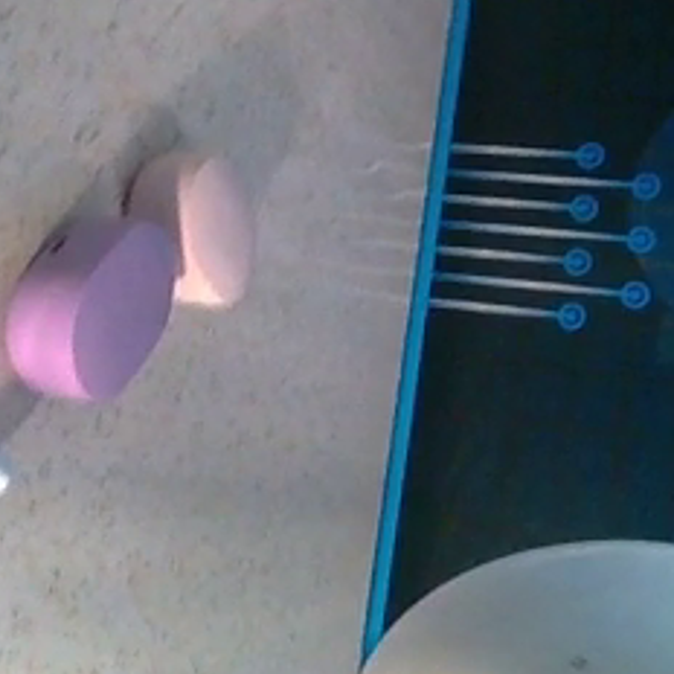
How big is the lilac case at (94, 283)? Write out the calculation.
Real span ≈ 5.1 cm
Opposite edges: (75, 400), (105, 220)
Span in pixels = √((105 − 75)² + (400 − 220)²) = 182 px
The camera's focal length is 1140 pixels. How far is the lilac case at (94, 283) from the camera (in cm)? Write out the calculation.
Depth = focal length × real span ÷ span in pixels = 1140 × 5.1 ÷ 182 = 31.9 cm
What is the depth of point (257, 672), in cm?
50.2
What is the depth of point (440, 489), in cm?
74.7
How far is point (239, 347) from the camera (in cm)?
45.5
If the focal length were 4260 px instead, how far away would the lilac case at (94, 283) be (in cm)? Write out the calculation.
Depth = focal length × real span ÷ span in pixels = 4260 × 5.1 ÷ 182 = 119.4 cm
